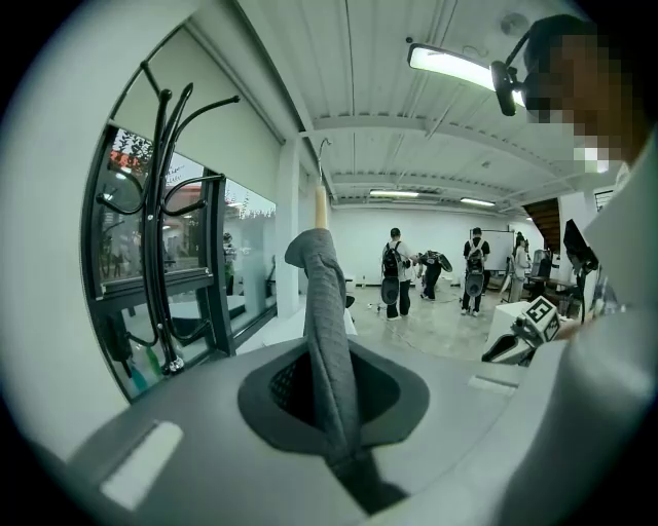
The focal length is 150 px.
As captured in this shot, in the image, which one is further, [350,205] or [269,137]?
[350,205]

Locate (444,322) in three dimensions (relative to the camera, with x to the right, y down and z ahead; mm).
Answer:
(1969, 1034, 2165)

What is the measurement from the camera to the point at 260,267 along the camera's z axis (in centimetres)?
153.0

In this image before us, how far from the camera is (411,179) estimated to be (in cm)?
283.2

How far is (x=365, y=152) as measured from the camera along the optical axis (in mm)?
2210

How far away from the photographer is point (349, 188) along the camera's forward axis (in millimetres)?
3655

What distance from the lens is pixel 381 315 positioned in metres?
2.644

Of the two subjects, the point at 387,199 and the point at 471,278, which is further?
the point at 387,199

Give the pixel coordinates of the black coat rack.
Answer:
(161, 205)

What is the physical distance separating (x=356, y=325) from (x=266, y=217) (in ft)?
6.635

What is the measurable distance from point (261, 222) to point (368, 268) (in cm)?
354.3

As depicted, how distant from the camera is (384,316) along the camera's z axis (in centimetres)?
259.7

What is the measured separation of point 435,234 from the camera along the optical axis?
3977mm

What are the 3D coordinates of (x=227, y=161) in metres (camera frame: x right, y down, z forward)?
(-0.675, -0.670, 0.827)

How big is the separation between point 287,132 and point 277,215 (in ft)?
3.130

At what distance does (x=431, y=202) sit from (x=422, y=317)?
315.8 centimetres

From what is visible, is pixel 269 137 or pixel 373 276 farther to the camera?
pixel 373 276

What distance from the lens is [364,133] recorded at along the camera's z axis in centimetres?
173.2
